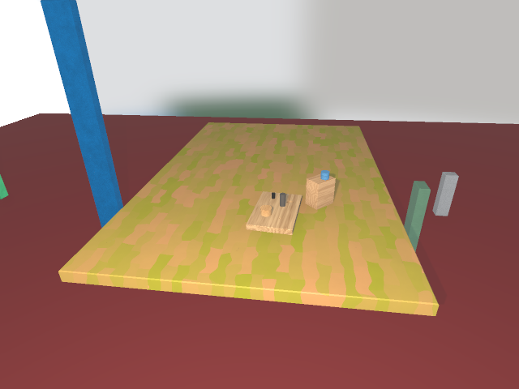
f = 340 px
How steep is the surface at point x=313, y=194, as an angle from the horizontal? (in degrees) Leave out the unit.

90

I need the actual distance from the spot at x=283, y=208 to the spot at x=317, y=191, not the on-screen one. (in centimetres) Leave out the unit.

9.6

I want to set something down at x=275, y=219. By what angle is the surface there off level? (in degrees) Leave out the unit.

1

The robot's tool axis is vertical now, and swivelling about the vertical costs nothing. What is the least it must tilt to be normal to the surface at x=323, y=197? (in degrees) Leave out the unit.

90

